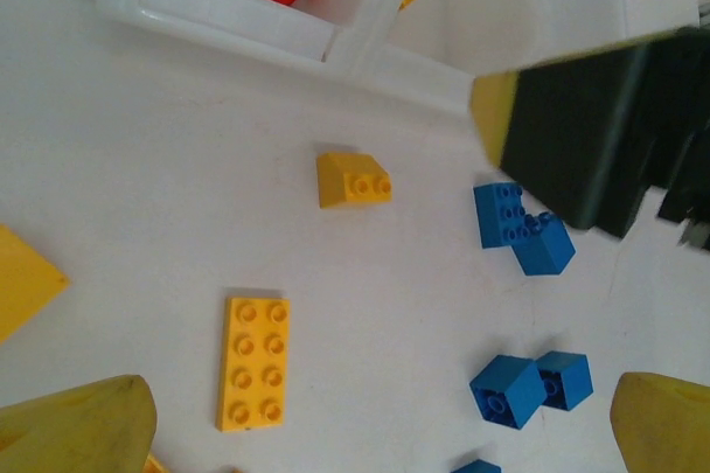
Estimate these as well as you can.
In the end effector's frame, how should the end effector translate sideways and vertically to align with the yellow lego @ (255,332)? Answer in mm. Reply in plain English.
The sideways and vertical offset from the gripper's axis to the yellow lego @ (255,332) is 62 mm left and 74 mm down.

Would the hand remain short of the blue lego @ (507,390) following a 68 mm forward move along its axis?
Yep.

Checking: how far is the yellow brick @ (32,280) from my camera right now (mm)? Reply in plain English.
The yellow brick @ (32,280) has a depth from the camera of 161 mm.

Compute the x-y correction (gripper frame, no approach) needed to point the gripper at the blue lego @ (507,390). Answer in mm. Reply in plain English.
To line the gripper up with the blue lego @ (507,390) in its own frame, it should move 86 mm right and 158 mm down.

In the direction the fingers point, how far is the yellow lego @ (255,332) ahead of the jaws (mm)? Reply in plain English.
Along where the gripper points, the separation between its tips and the yellow lego @ (255,332) is 114 mm.

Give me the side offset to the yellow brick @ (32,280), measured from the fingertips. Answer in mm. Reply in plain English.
The left/right gap between the gripper fingers and the yellow brick @ (32,280) measures 123 mm left.

